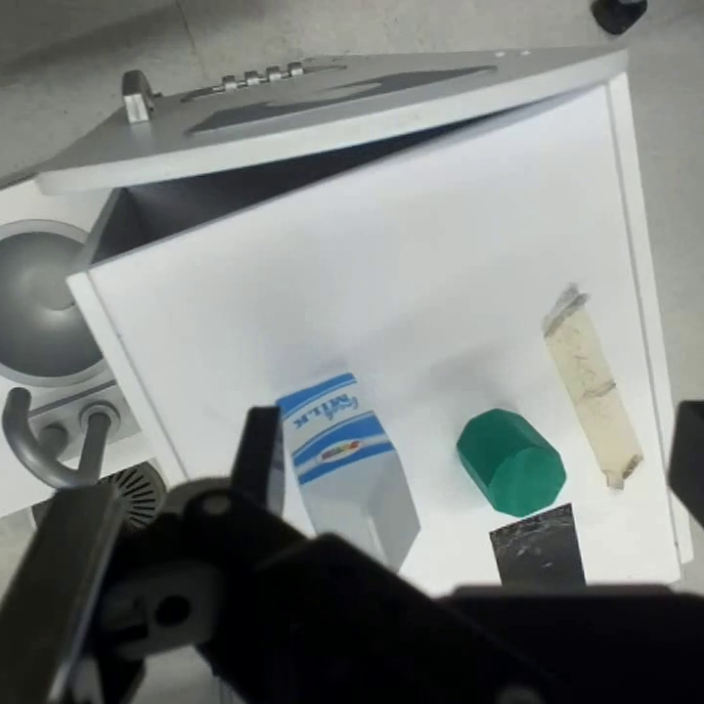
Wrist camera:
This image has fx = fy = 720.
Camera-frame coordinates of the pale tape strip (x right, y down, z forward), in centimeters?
(12.8, 1.9, 37.9)
